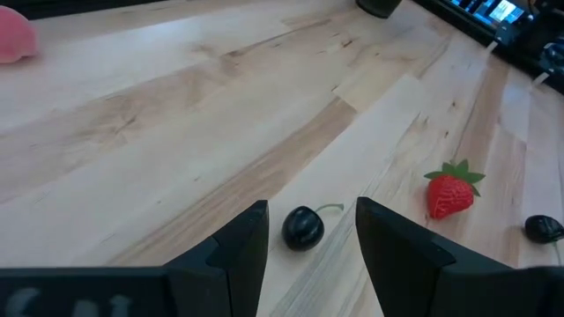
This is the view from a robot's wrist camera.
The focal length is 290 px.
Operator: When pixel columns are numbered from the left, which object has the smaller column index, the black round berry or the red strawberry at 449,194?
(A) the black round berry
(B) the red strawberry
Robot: A
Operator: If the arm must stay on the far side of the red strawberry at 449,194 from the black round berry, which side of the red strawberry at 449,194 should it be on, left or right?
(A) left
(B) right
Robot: B
